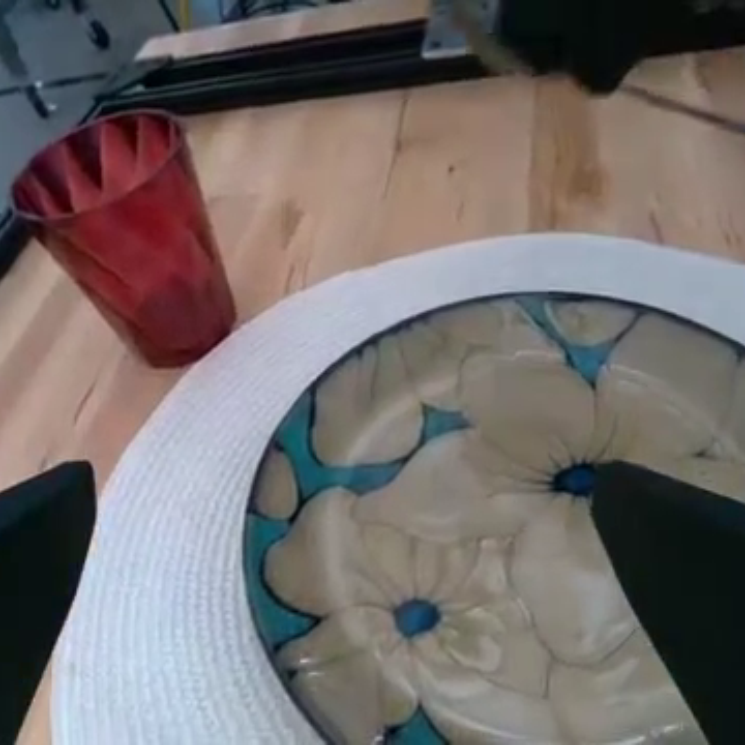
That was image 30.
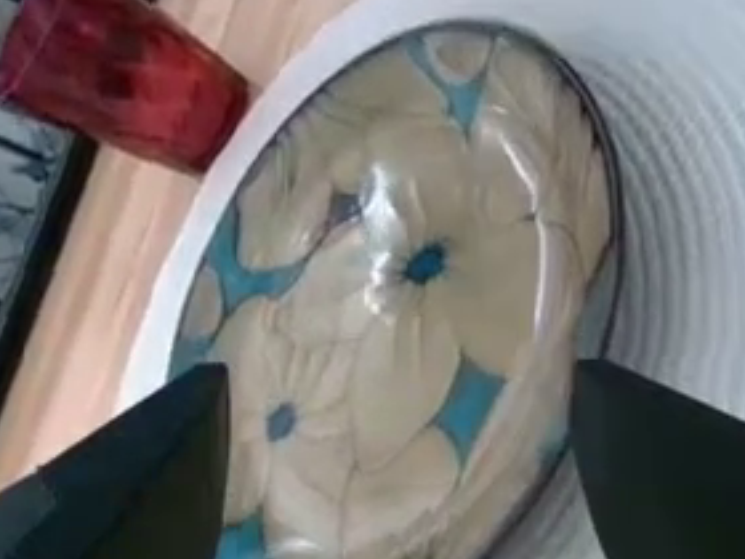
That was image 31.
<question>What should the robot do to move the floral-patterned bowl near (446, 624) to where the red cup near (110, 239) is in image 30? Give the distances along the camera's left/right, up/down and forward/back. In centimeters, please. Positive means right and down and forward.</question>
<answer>-14.1, -15.6, 7.0</answer>
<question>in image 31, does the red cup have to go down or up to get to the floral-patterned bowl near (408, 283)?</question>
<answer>down</answer>
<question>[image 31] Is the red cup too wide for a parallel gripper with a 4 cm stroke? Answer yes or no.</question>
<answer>yes</answer>
